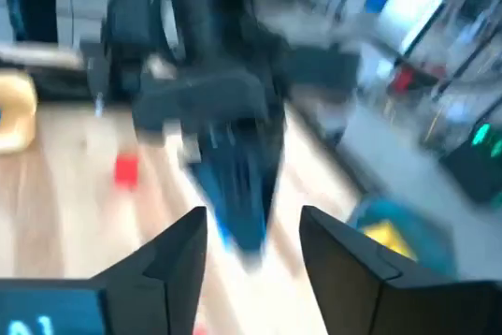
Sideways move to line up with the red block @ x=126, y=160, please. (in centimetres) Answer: left by 14.9
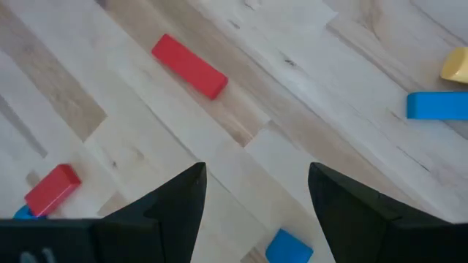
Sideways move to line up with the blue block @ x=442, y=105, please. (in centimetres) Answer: right by 17.8
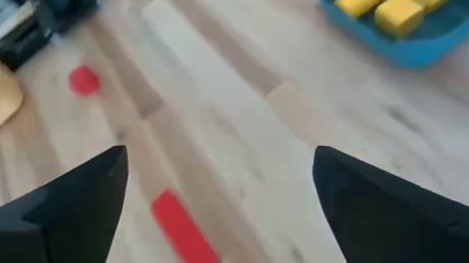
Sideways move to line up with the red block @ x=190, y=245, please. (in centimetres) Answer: left by 1.1
